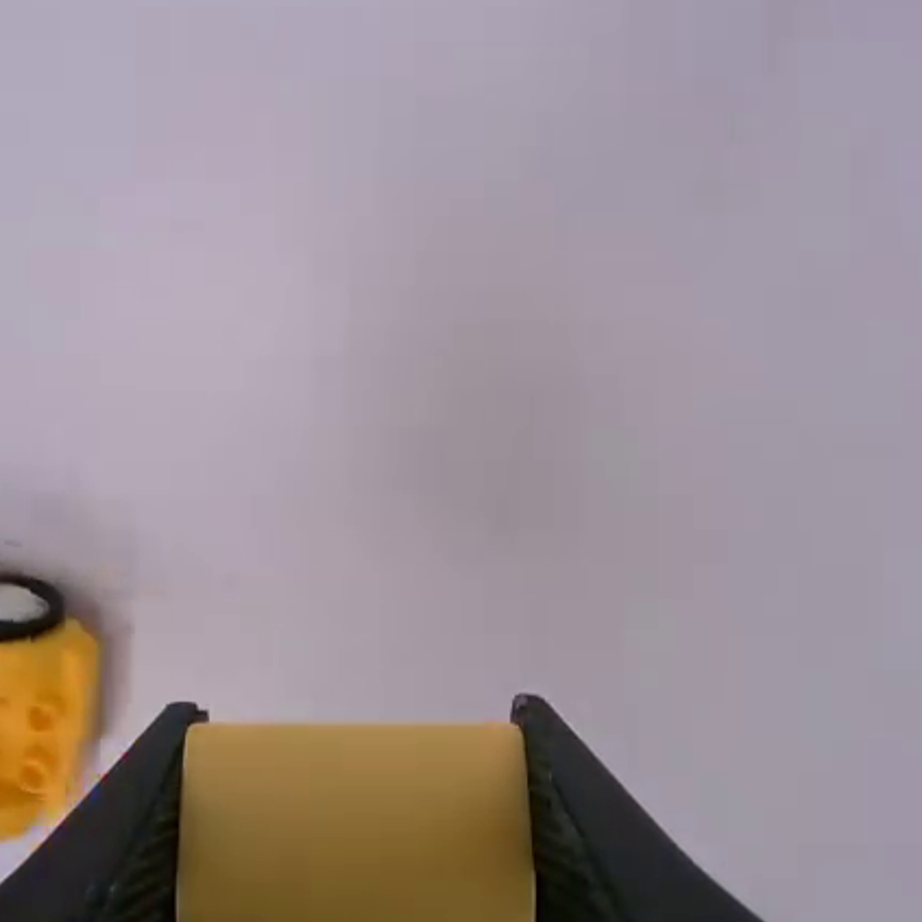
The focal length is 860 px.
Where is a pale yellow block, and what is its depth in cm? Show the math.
Position in the image: (380, 838)
Opposite edges: (182, 835), (528, 835)
Size in the image = 528 - 182 = 346 px
Real size: about 3.2 cm
Depth = focal length * real size / size in the image = 860 * 3.2 / 346 = 8.0 cm
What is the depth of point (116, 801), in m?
0.070
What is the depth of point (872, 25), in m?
0.165
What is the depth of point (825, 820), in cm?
20.5
